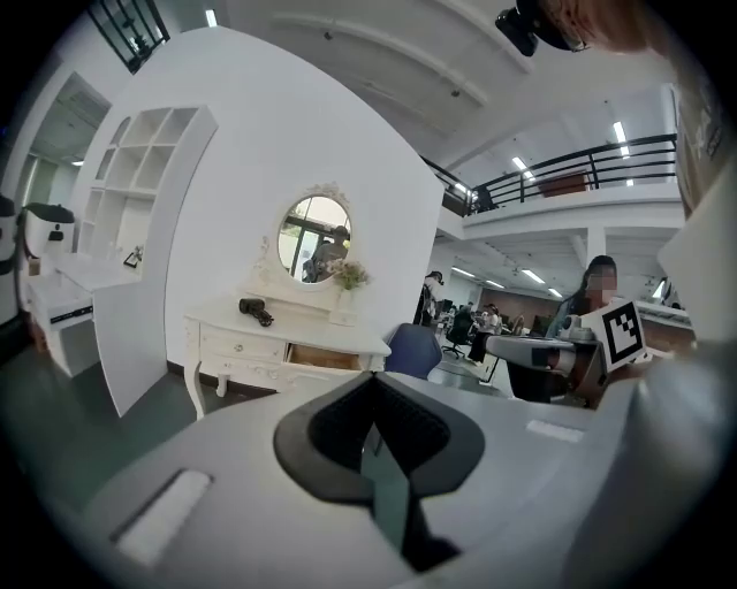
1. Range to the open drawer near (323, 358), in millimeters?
Its depth is about 792mm.
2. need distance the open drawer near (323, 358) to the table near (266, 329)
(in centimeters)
It's about 29.6cm.
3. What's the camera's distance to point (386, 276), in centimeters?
That's 120.8cm.
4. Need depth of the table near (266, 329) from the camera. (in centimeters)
Roughly 65.1cm.
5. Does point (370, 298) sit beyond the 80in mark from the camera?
No
